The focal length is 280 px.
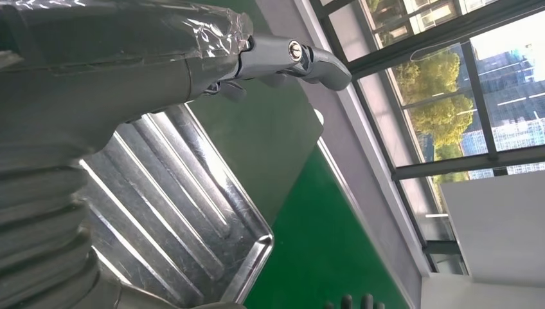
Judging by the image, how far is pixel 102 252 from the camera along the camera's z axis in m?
0.268

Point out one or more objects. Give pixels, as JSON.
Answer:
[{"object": "bare steel tray", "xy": [180, 213]}]
